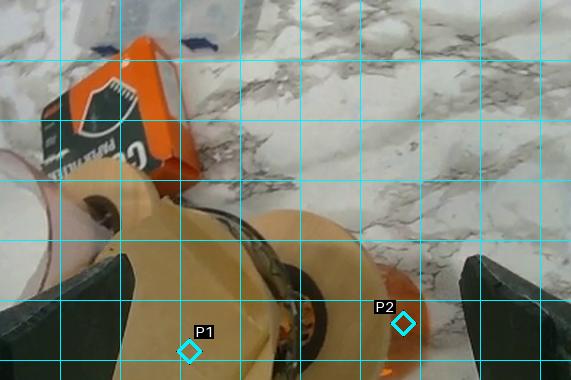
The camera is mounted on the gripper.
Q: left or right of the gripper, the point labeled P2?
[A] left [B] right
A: [B] right
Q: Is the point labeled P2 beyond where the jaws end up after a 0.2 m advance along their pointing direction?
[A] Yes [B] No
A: [B] No
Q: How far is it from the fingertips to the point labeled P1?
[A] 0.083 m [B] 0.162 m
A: [A] 0.083 m
